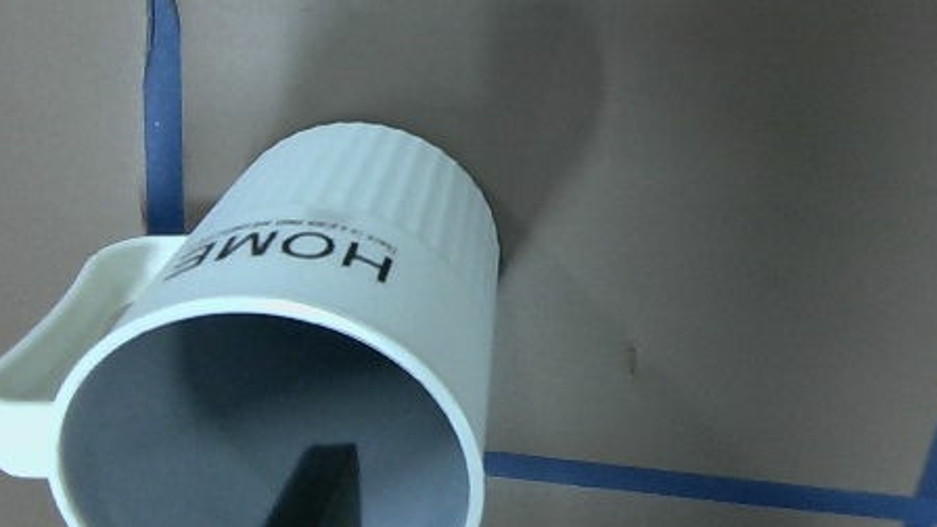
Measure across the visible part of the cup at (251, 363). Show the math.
Actual size ~ 10.7 cm
Endpoints: (11, 349), (488, 378)
Size in pixels = sqrt((488 - 11)**2 + (378 - 349)**2) = 478 px
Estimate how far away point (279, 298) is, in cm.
17.6
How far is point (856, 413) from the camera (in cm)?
30.1
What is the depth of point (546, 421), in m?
0.302
